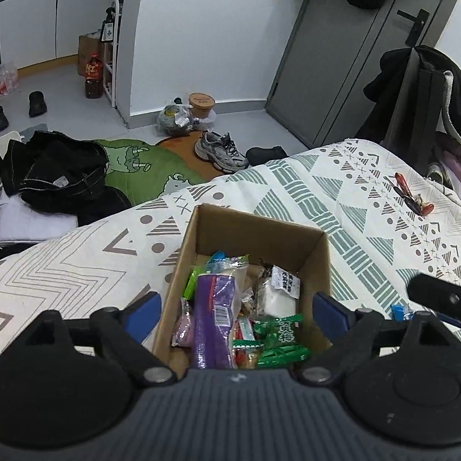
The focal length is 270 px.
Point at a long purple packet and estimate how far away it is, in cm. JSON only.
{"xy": [215, 289], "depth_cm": 27.0}
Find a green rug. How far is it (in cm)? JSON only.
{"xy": [145, 170], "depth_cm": 107.2}
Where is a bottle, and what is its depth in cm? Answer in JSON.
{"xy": [94, 67], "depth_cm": 118.4}
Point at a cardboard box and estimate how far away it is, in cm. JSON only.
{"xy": [296, 248], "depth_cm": 32.4}
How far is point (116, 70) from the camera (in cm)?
112.1
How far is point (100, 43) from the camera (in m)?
1.155
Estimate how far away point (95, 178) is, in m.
0.823
